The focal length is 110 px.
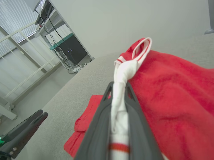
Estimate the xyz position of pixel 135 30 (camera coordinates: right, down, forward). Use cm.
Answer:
(17.7, -31.3, 67.1)

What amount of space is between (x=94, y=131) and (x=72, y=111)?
0.26 meters

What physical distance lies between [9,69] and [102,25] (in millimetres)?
3269

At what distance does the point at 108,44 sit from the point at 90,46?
0.23 meters

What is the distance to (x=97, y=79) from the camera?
0.38 metres

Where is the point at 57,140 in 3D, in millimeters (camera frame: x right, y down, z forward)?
(-110, 137, 257)

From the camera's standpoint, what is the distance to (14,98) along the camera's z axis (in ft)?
10.67

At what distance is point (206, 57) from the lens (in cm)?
18.7

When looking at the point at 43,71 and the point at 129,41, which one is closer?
the point at 129,41

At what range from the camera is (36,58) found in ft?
11.21

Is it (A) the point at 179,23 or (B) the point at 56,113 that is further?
(A) the point at 179,23

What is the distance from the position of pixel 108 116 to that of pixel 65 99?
0.35m

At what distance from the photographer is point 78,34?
41.47 inches

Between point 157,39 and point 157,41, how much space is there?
13 millimetres

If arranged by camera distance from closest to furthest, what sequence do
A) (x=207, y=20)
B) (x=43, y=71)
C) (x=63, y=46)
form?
1. (x=207, y=20)
2. (x=63, y=46)
3. (x=43, y=71)

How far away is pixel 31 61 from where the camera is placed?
3342 millimetres

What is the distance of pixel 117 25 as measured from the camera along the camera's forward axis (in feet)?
2.37

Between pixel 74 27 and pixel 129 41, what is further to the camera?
pixel 74 27

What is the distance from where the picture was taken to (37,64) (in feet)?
11.41

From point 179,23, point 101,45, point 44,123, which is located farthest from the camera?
point 101,45

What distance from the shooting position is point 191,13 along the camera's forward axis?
1.435ft

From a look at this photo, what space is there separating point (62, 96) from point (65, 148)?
9.45 inches

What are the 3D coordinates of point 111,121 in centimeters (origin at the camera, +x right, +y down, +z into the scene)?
(0.3, 2.7, 7.1)
